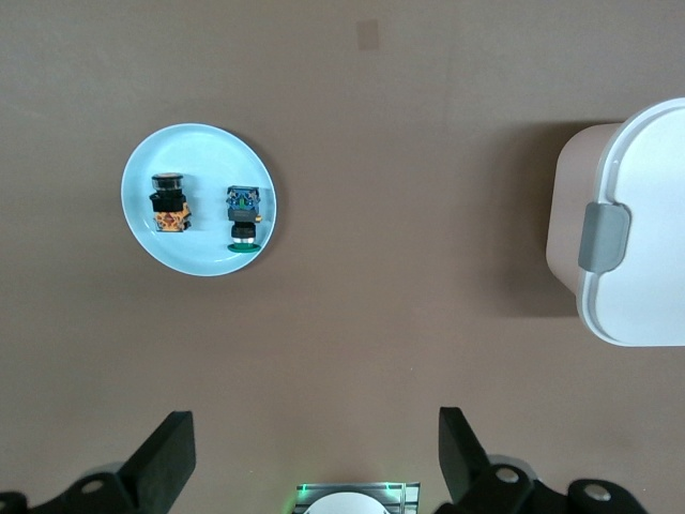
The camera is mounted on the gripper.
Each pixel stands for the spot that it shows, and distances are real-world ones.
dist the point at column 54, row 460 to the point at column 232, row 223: 48.8 cm
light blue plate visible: yes
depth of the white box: 36.5 cm
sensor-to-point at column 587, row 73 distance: 47.4 cm
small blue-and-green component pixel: column 243, row 216
